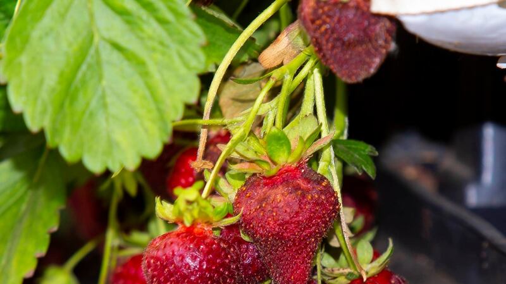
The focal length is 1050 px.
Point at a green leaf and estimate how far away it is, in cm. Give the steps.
Location: (221, 37)
Opposite edges: (194, 5), (242, 61)
Apparent size = √((242 - 194)² + (61 - 5)²) = 74 px
True size ≈ 2.4 cm
Distance = focal length × true size / apparent size = 1050 × 2.4 / 74 = 34.1 cm
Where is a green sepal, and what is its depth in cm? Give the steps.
Location: (251, 79)
Opposite edges: (230, 79), (273, 72)
Apparent size = √((273 - 230)² + (79 - 72)²) = 44 px
True size ≈ 1.3 cm
Distance = focal length × true size / apparent size = 1050 × 1.3 / 44 = 31.0 cm
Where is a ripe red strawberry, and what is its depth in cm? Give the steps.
Location: (182, 171)
Opposite edges: (171, 197), (193, 147)
Apparent size = √((193 - 171)² + (197 - 147)²) = 55 px
True size ≈ 2.0 cm
Distance = focal length × true size / apparent size = 1050 × 2.0 / 55 = 38.2 cm
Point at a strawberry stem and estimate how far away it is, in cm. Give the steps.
Location: (334, 176)
Opposite edges: (315, 69), (364, 278)
Apparent size = √((364 - 315)² + (278 - 69)²) = 215 px
True size ≈ 6.4 cm
Distance = focal length × true size / apparent size = 1050 × 6.4 / 215 = 31.3 cm
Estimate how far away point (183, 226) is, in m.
0.32
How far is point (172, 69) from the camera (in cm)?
29.5
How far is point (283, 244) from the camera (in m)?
0.30
